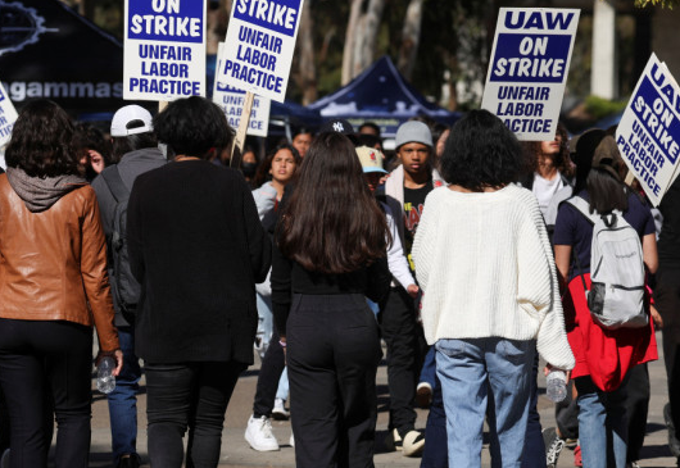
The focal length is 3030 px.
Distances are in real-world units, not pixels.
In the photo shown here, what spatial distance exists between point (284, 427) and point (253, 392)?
9.88ft

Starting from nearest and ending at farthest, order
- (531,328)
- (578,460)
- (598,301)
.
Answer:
(531,328), (598,301), (578,460)

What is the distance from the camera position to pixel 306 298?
12.3 metres

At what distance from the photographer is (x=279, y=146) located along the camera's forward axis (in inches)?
814

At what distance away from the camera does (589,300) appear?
47.2ft

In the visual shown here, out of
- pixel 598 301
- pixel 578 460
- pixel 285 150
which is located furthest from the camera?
pixel 285 150

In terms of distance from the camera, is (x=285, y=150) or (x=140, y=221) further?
(x=285, y=150)

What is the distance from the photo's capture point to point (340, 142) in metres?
12.4

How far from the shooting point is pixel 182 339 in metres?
12.1

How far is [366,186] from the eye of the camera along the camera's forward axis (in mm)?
12391

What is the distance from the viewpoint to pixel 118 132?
1485 cm

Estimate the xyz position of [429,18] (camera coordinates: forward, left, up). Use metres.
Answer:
(76.97, -2.26, 5.46)

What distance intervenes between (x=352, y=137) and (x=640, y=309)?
375cm

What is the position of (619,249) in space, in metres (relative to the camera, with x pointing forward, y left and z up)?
(14.26, -1.31, -0.07)

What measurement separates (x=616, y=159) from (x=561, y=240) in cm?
49

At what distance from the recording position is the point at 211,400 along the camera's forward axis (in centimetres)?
1243

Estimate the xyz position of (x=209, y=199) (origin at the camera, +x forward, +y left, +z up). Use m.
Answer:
(12.20, 0.52, 0.14)

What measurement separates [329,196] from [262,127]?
9597 millimetres

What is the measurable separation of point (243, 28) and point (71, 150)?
221 inches

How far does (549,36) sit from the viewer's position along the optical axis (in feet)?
61.1

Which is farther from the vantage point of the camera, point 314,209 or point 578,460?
point 578,460

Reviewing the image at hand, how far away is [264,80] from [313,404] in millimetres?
6042

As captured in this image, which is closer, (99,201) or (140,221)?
(140,221)
